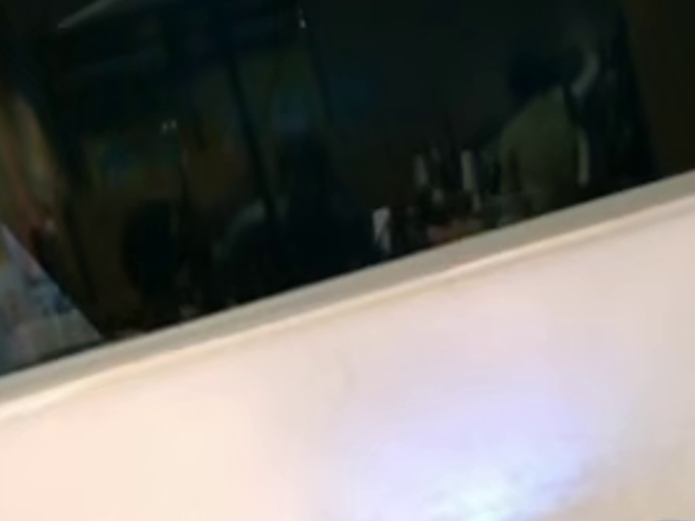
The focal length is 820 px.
### Please give distance of the surface at x=99, y=139 from the surface at x=303, y=280. (in m)
0.213

### What's the depth of the surface at x=441, y=290 in this frame, in m?
0.732

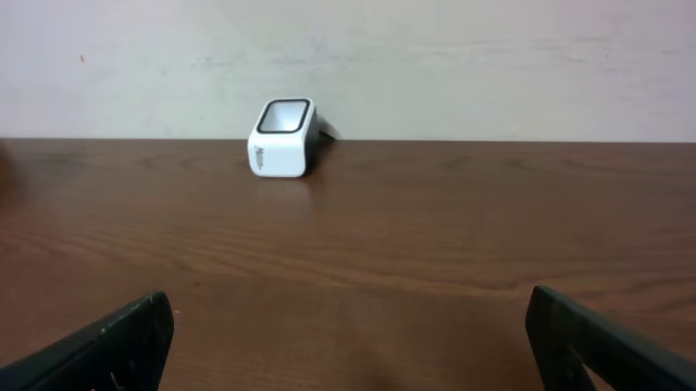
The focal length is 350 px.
### Please give distance of the surface at x=632, y=308 from the surface at x=28, y=226. (in m)
0.688

### What's the depth of the surface at x=134, y=75 in this frame, in m?
0.653

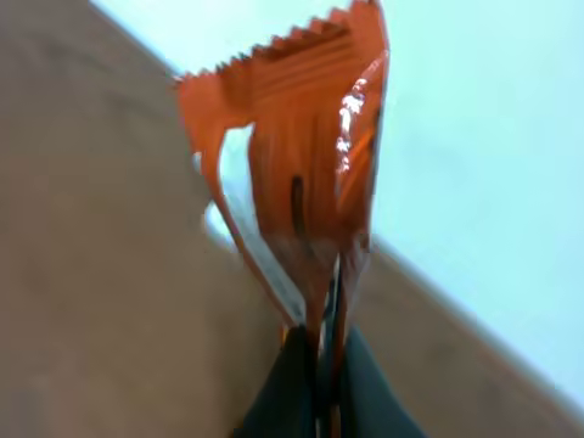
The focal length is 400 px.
### Please give distance of the surface at x=378, y=212 from the surface at x=557, y=101. (in m)
0.208

### What's the depth of the surface at x=271, y=234 in this frame, in m?
0.077

